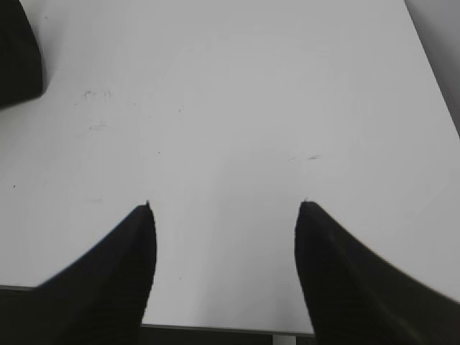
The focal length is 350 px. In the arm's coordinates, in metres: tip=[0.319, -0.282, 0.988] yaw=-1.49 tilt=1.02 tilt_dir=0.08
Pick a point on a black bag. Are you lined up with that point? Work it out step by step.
Black bag: at (18, 58)
Where the gripper would land if it went straight down: (224, 331)
Offset right in the image ≈ -0.228 m
Offset up in the image ≈ 0.271 m
Image right, in the arm's axes = (cos(yaw), sin(yaw)) = (cos(-1.49), sin(-1.49)) = (0.081, -0.997)
Image up, in the arm's axes = (-sin(yaw), cos(yaw)) = (0.997, 0.081)
Move = offset right × image right + offset up × image up = -0.228 × (0.081, -0.997) + 0.271 × (0.997, 0.081) = (0.252, 0.249) m
Target = tip + move = (0.319, -0.282) + (0.252, 0.249) = (0.571, -0.033) m
Length of the move = √(0.252² + 0.249²) = 0.354 m
Lined up (within 0.02 m)? 0.354 ≥ 0.02, so no
